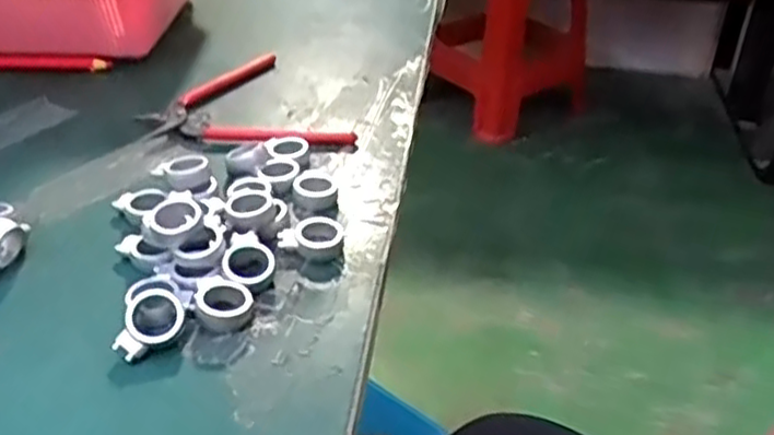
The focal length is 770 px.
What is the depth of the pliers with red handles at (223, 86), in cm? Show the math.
Edge pixels: (143, 136), (354, 145)
Real size ≈ 14.9 cm
Apparent size = √((354 - 143)² + (145 - 136)²) = 211 px
Depth = focal length × real size / apparent size = 770 × 14.9 / 211 = 54.4 cm
